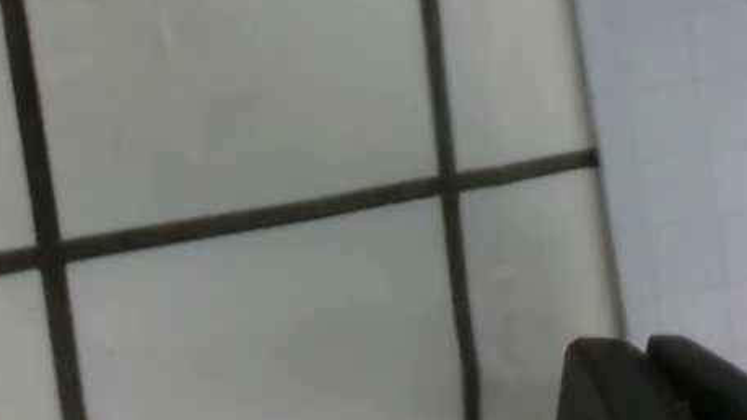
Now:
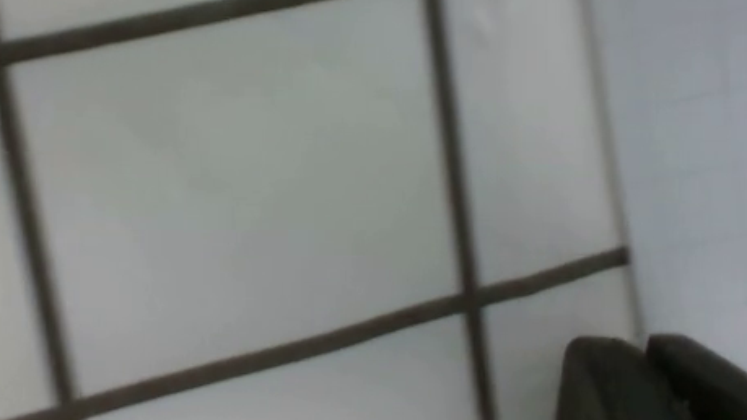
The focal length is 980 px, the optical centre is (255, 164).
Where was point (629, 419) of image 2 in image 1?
on the gripper
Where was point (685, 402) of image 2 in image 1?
on the gripper
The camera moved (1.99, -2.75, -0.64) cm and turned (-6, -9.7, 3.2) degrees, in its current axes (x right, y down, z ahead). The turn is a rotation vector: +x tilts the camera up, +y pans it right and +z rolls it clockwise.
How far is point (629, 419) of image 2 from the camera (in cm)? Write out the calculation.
In image 1: it moves with the camera, so can't triangulate
Depth by eye ≈ 9.1 cm
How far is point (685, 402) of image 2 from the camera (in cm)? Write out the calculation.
In image 1: it moves with the camera, so can't triangulate
Depth by eye ≈ 9.6 cm
